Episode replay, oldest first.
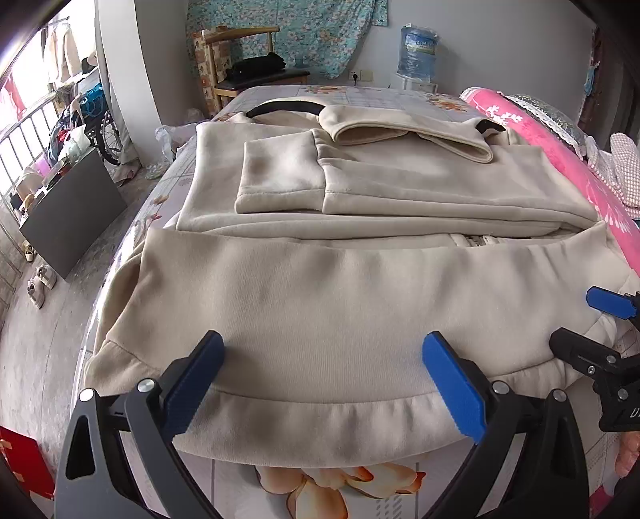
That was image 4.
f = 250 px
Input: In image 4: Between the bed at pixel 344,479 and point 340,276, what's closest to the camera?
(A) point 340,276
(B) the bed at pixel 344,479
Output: B
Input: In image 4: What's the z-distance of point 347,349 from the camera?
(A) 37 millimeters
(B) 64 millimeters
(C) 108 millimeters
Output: C
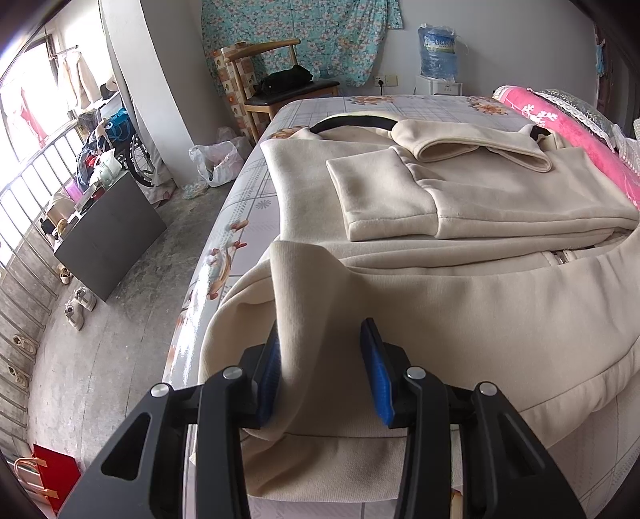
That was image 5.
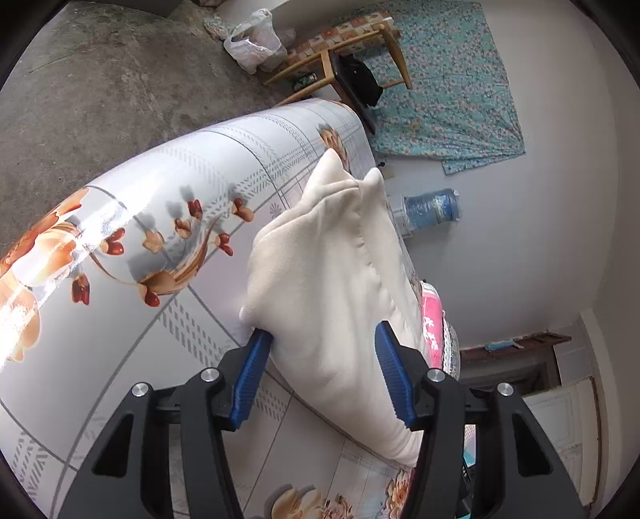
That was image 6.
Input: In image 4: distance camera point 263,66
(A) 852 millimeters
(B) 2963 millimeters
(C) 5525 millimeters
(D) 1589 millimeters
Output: A
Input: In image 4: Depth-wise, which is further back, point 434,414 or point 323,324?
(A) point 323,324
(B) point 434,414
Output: A
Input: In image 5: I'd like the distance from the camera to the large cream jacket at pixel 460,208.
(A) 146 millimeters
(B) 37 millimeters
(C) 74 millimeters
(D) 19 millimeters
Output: A
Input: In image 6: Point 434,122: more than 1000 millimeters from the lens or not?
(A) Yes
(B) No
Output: A
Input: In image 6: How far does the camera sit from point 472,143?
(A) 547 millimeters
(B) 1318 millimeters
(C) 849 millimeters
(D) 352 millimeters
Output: B
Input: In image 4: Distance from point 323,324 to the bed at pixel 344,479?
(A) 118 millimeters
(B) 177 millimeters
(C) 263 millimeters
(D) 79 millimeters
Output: D
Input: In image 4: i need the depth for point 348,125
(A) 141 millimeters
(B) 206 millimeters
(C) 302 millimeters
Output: B
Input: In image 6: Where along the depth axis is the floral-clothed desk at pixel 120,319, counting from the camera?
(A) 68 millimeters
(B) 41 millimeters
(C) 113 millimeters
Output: A
